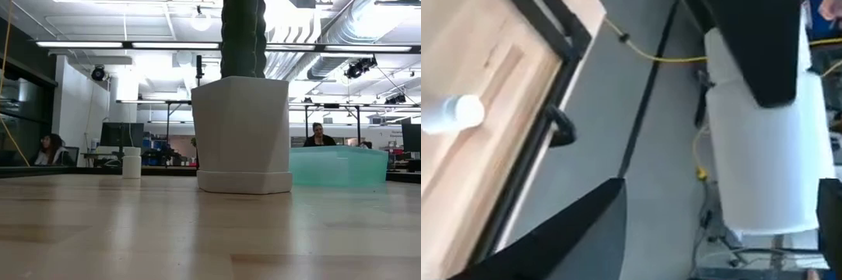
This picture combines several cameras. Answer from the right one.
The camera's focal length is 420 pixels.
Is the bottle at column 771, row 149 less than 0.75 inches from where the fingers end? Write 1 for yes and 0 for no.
0

